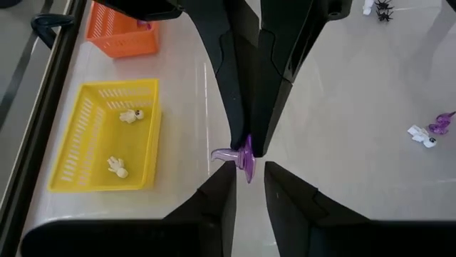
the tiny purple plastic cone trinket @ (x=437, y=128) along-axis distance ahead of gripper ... 20.8cm
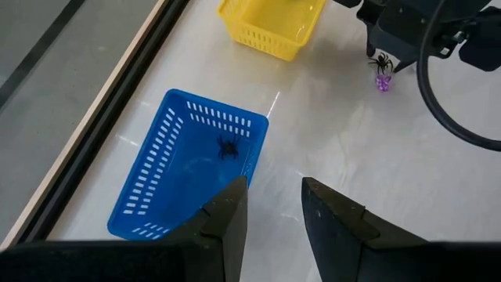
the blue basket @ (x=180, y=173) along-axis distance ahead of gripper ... 17.2cm
